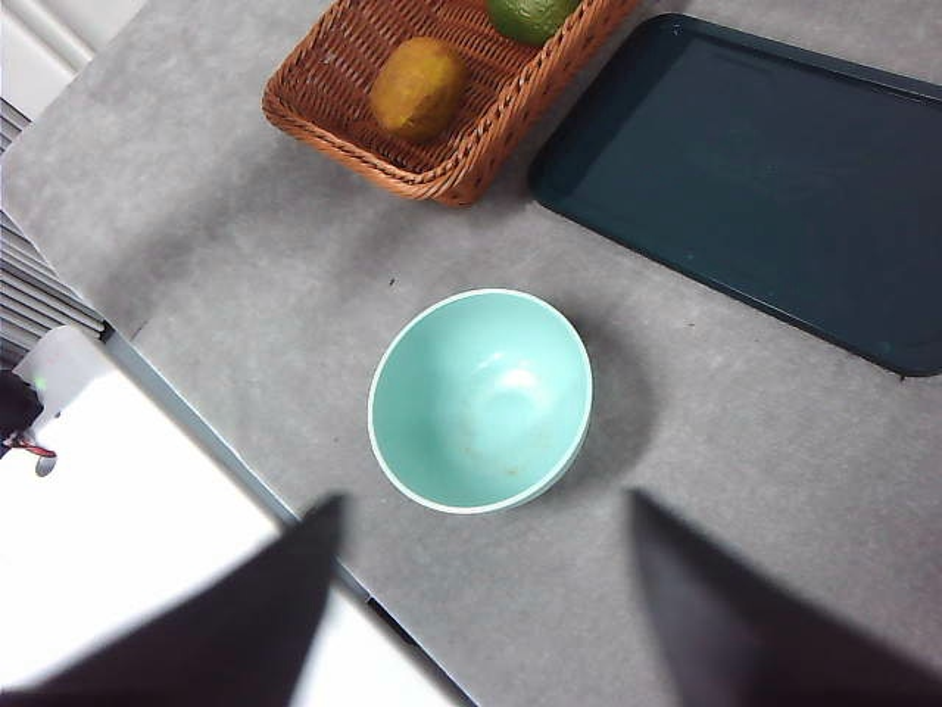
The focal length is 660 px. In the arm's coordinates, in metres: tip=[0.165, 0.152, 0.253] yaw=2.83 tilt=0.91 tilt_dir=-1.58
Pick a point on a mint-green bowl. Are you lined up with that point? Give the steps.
Mint-green bowl: at (482, 386)
Spot straight below the gripper: (656, 631)
Gap right in the picture ≈ -0.084 m
Gap up in the picture ≈ 0.134 m
Picture right, in the arm's axes = (cos(yaw), sin(yaw)) = (cos(2.83), sin(2.83)) = (-0.952, 0.307)
Picture up, in the arm's axes = (-sin(yaw), cos(yaw)) = (-0.307, -0.952)
Move = gap right × picture right + gap up × picture up = -0.084 × (-0.952, 0.307) + 0.134 × (-0.307, -0.952) = (0.039, -0.153) m
Goal = tip + move = (0.165, 0.152) + (0.039, -0.153) = (0.204, -0.001) m
Length of the move = √(0.039² + (-0.153)²) = 0.158 m
Lined up (within 0.02 m)? 0.158 ≥ 0.02, so no
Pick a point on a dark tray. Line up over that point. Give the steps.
Dark tray: at (767, 168)
Spot straight below the gripper: (656, 631)
Gap right in the picture ≈ 0.093 m
Gap up in the picture ≈ 0.245 m
Picture right, in the arm's axes = (cos(yaw), sin(yaw)) = (cos(2.83), sin(2.83)) = (-0.952, 0.307)
Picture up, in the arm's axes = (-sin(yaw), cos(yaw)) = (-0.307, -0.952)
Move = gap right × picture right + gap up × picture up = 0.093 × (-0.952, 0.307) + 0.245 × (-0.307, -0.952) = (-0.164, -0.205) m
Goal = tip + move = (0.165, 0.152) + (-0.164, -0.205) = (0.001, -0.053) m
Length of the move = √((-0.164)² + (-0.205)²) = 0.263 m
Already lined up (within 0.02 m)? 0.263 ≥ 0.02, so no
